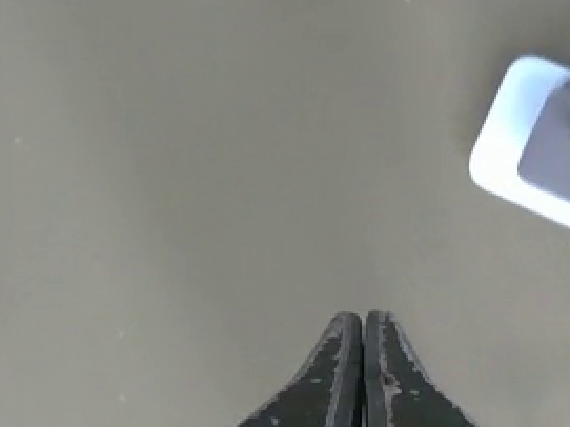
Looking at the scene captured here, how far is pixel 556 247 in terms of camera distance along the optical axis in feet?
0.919

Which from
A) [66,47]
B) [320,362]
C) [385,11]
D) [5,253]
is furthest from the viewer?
[5,253]

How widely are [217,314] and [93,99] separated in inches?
3.81

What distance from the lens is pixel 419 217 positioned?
0.969 ft

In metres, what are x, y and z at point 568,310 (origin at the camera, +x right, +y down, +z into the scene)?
(0.100, 0.034, 0.282)

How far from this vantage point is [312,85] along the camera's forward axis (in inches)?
11.85

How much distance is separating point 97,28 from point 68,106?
0.109 feet

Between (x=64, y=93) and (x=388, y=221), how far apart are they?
0.139m

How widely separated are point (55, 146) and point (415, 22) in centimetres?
15.3

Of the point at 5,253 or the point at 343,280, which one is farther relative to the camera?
the point at 5,253

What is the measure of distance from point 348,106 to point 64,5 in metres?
0.120

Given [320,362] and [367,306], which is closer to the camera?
[320,362]

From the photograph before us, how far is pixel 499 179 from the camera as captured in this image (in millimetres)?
262

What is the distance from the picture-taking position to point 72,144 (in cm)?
33.9

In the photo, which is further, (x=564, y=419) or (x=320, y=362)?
(x=564, y=419)

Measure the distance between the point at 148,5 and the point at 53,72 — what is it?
1.94 inches

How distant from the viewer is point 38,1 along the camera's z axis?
13.14 inches

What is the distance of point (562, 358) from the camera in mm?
285

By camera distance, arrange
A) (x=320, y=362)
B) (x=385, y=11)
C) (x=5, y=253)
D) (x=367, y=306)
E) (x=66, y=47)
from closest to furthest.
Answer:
(x=320, y=362) → (x=385, y=11) → (x=367, y=306) → (x=66, y=47) → (x=5, y=253)

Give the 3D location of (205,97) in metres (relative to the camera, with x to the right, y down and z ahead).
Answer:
(-0.029, -0.044, 0.316)

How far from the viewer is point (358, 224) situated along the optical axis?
0.304 metres

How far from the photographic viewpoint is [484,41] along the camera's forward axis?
27.7cm

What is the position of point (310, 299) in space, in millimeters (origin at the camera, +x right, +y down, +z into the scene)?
(10, 33, 315)
